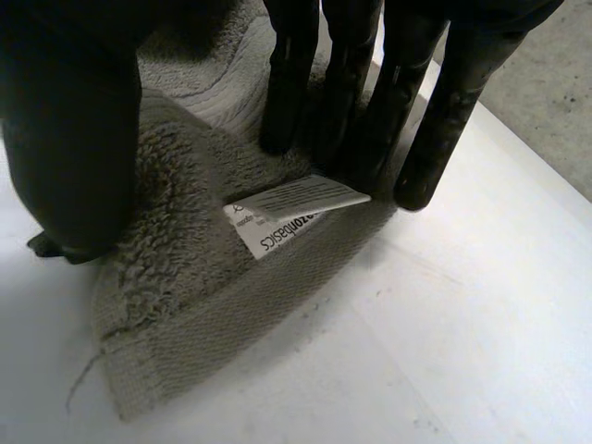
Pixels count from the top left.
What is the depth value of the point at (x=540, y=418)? Looks like 5.8 in.
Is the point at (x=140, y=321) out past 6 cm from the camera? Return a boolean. True
